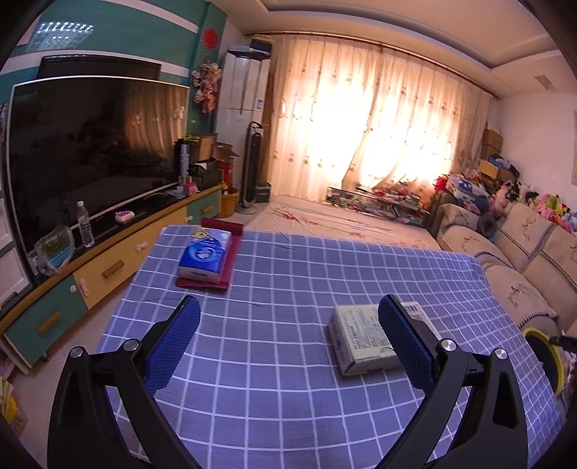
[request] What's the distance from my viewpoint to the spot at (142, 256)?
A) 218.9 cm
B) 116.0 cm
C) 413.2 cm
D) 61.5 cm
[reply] B
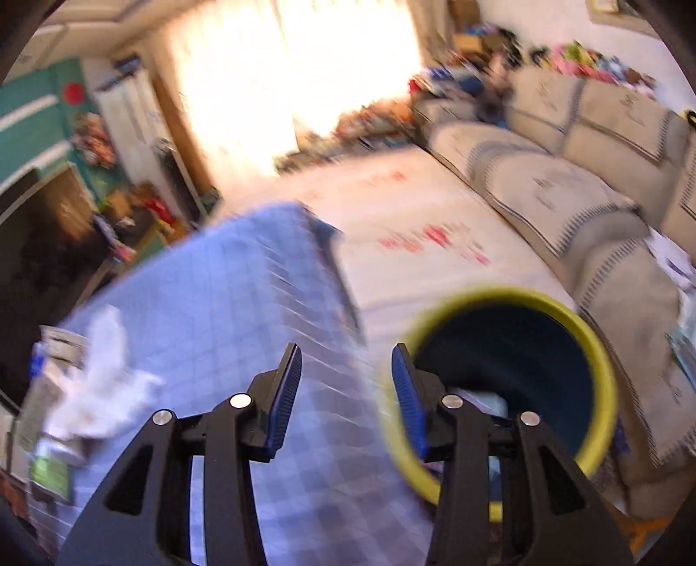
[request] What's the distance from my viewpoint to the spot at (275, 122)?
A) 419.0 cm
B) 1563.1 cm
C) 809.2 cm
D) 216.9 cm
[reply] D
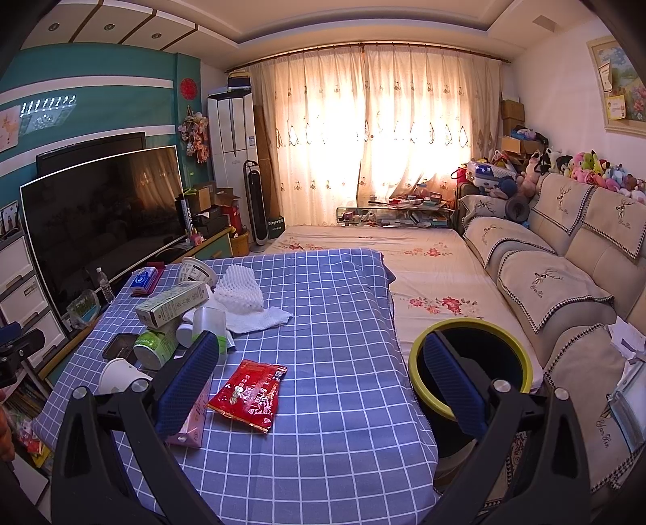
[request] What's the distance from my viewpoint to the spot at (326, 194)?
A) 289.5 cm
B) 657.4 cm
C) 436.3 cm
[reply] A
